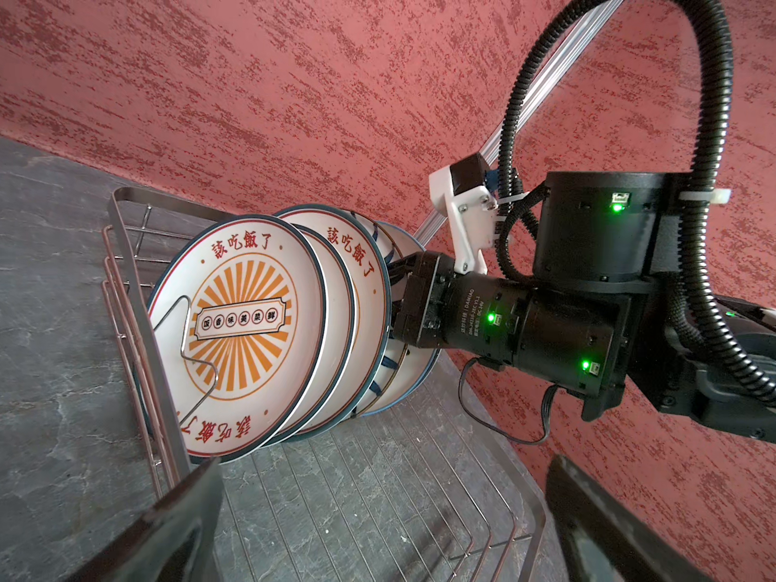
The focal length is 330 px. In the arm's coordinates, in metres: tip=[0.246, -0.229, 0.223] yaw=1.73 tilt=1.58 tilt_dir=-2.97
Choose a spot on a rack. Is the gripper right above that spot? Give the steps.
Rack: pixel (402, 495)
Where the gripper would land: below the picture
Offset right in the picture ~ 0.193 m
Offset up in the picture ~ 0.184 m
Picture right, in the arm's axes = (cos(yaw), sin(yaw)) = (cos(1.73), sin(1.73)) = (-0.159, 0.987)
Picture up, in the arm's axes = (-sin(yaw), cos(yaw)) = (-0.987, -0.159)
Move = offset right * picture right + offset up * picture up = 0.193 * (-0.159, 0.987) + 0.184 * (-0.987, -0.159) = (-0.212, 0.161) m
Goal = tip + move = (0.246, -0.229) + (-0.212, 0.161) = (0.034, -0.068) m
Distance to move = sqrt((-0.212)**2 + 0.161**2) = 0.266 m
Lined up (within 0.02 m)? 0.266 >= 0.02, so no
